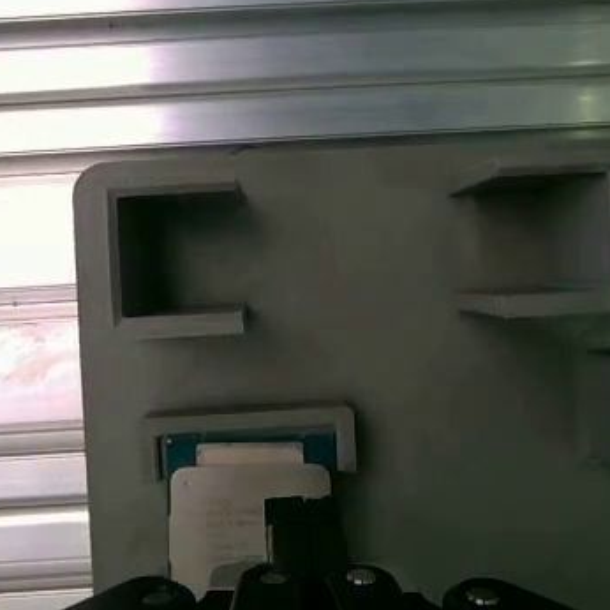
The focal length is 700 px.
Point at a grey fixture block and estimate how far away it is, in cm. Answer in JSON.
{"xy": [547, 217], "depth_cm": 19.9}
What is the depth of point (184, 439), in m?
0.187
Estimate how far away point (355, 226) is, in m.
0.202
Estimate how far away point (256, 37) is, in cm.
20.9
